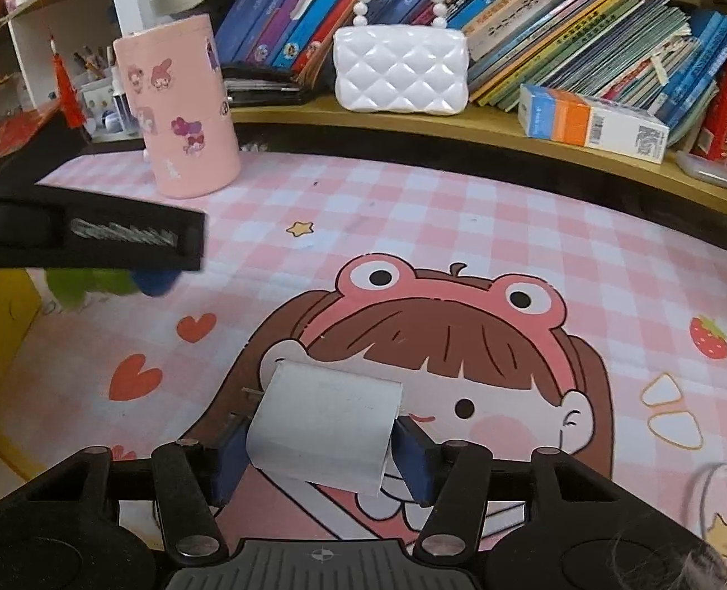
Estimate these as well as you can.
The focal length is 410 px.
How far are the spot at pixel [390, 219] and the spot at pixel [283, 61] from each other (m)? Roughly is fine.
roughly 0.27 meters

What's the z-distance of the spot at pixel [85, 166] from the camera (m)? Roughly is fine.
About 0.47 meters from the camera.

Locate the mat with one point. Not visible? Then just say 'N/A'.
[447, 222]

